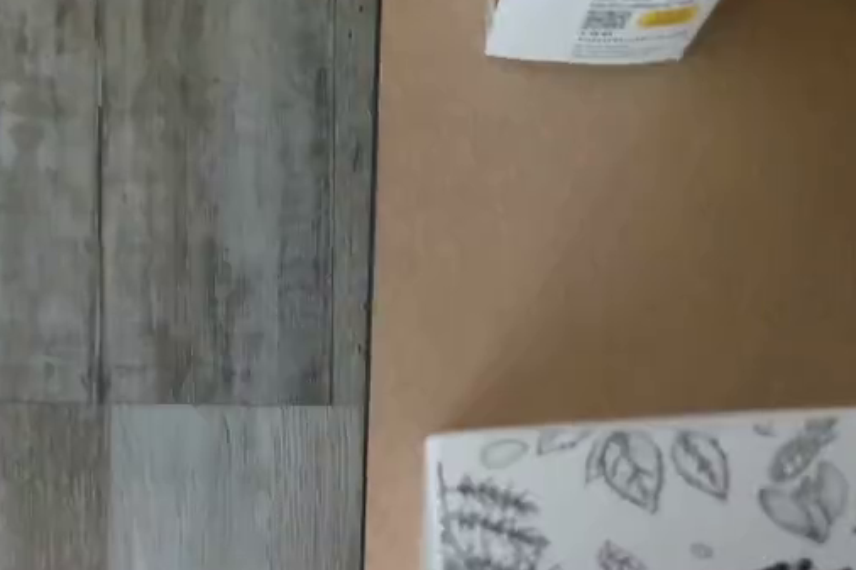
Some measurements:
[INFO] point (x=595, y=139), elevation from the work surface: 0.0 cm.
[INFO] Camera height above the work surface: 30.1 cm.
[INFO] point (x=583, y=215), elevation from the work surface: 0.0 cm.
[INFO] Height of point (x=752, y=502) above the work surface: 18.5 cm.
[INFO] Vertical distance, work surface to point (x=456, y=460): 18.1 cm.
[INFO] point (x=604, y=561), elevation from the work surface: 18.4 cm.
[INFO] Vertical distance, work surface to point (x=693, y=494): 18.4 cm.
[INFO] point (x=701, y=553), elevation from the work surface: 18.5 cm.
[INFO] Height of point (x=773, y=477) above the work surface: 18.4 cm.
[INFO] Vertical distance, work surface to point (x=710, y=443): 18.4 cm.
